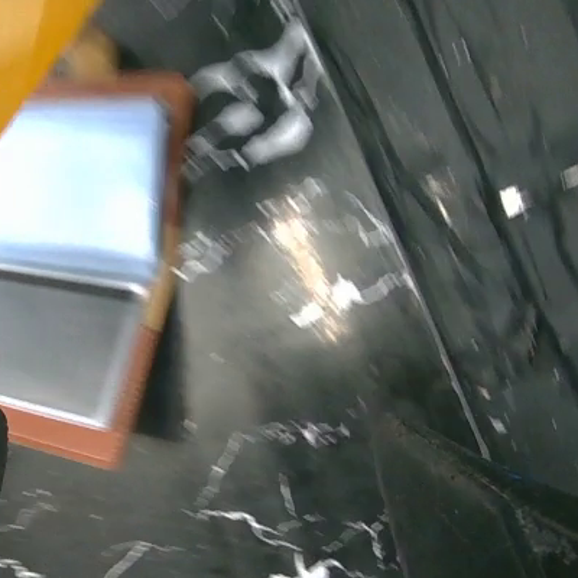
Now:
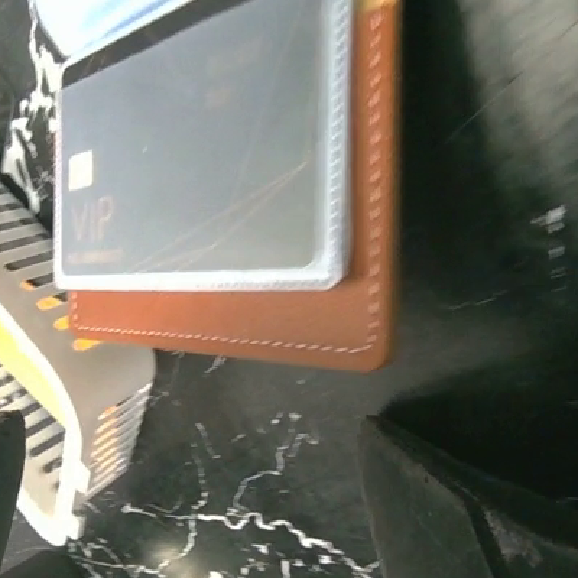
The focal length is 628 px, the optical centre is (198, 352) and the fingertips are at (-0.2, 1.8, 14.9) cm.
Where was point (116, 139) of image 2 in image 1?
[5, 321]
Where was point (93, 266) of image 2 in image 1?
out of view
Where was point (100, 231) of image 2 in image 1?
out of view
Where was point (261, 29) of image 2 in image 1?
[98, 312]
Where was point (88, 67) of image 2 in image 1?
[0, 276]
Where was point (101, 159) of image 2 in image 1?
out of view
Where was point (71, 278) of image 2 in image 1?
out of view
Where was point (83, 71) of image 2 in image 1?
out of view
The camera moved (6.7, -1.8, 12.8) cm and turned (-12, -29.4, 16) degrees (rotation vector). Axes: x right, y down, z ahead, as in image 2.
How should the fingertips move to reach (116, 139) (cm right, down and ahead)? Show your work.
Same point in image 1: (5, 321)
Lens distortion: small
Without the rotation = (5, 321) rotated by (12, 29.4, -16) degrees = (311, 197)
Parallax in x = 311 - 116 = 195 px
Pixels from centre = 311 - 198 = 113 px
Depth = (focal length * move right - pixels from centre * move ahead) / parallax = (628 * 6.7 - 113 * 12.8) / 195 = (4207.6 - 1446.4) / 195 = 2761.2 / 195 = 14.2 cm
Right of the camera = (x - centre x) * depth / focal length = (116 - 198) * 14.2 / 628 = -1.9 cm
Down from the camera = (y - centre y) * depth / focal length = (139 - 352) * 14.2 / 628 = -4.8 cm
Offset = (right, down, depth) - fingertips = (-1.9, -4.8, 14.2) - (-0.2, 1.8, 14.9) = (-1.7, -6.6, -0.7) cm
Between the fingers? no
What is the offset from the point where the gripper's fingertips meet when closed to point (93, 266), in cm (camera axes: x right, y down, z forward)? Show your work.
Same point in image 1: out of view, so can't triangulate
Depth ≈ 15.4 cm
Right of the camera = (x - centre x) * depth / focal length = (93 - 198) * 15.4 / 628 = -2.6 cm
Down from the camera = (y - centre y) * depth / focal length = (266 - 352) * 15.4 / 628 = -2.1 cm
Offset = (right, down, depth) - fingertips = (-2.6, -2.1, 15.4) - (-0.2, 1.8, 14.9) = (-2.4, -3.9, 0.5) cm
Between the fingers? no
